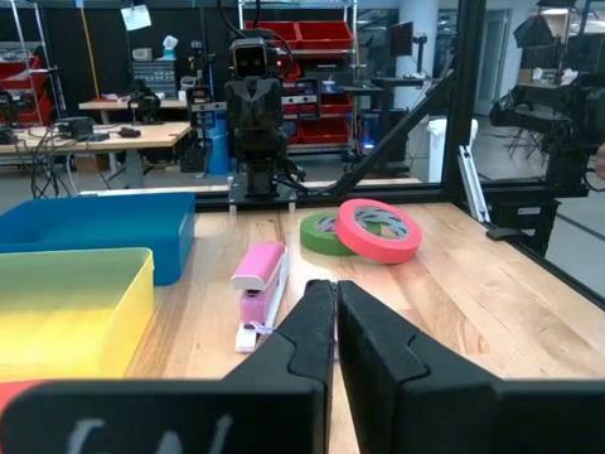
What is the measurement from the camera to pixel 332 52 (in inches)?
140.52

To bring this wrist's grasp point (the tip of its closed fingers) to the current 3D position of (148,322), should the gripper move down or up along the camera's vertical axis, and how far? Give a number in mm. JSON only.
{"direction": "down", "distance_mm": 78}

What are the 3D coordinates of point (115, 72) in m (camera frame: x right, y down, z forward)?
(-1.714, -1.414, 3.711)

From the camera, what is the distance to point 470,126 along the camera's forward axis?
733 millimetres

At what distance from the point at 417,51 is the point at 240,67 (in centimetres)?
340.5

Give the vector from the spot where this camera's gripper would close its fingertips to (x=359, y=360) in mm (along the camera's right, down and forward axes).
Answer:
(2, 5, -32)

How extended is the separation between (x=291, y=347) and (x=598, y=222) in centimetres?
354.8

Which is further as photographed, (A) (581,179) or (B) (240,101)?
(A) (581,179)

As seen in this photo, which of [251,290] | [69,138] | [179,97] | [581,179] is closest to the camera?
[251,290]

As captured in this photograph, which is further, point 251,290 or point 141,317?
point 141,317

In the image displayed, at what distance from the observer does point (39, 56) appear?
11.953 feet

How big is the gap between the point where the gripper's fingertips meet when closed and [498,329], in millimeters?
355

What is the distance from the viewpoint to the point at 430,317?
0.422 meters

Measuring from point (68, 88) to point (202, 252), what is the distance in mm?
3978

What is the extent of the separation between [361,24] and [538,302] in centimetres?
375.5

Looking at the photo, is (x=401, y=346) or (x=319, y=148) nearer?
(x=401, y=346)

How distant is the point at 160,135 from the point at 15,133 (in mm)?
800

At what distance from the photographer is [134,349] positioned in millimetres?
370

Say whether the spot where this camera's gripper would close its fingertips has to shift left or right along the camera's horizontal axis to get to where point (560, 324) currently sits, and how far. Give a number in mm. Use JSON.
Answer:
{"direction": "right", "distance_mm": 250}

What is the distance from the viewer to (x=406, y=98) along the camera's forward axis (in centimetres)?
351.9

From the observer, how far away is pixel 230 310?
0.439 meters

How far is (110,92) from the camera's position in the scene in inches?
147.83

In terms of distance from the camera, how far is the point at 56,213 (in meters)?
0.607

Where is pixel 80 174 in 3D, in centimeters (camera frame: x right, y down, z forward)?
(-191.3, -45.0, 347.8)

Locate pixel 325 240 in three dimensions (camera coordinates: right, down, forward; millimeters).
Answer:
(32, 18, 569)

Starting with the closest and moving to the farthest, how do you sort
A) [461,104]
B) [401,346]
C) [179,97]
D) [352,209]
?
[401,346], [352,209], [461,104], [179,97]

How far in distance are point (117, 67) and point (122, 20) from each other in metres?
0.400
